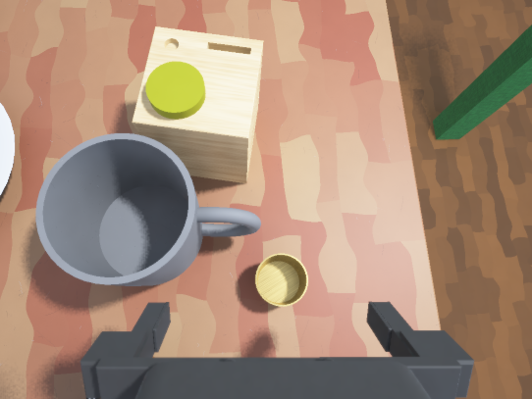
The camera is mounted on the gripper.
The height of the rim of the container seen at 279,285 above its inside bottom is 2.2 cm.
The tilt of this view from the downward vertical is 19°.
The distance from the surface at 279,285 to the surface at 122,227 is 13.4 cm.
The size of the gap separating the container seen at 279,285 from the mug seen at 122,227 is 2.0 cm.
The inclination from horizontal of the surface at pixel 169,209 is 0°.
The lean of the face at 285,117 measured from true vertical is 90°.
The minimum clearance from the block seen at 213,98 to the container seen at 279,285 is 6.8 cm.
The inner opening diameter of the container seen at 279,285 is 3.6 cm.
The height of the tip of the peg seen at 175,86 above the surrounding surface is 0.8 cm.
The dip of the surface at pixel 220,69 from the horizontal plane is 0°.
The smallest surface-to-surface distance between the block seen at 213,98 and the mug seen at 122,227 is 0.6 cm.
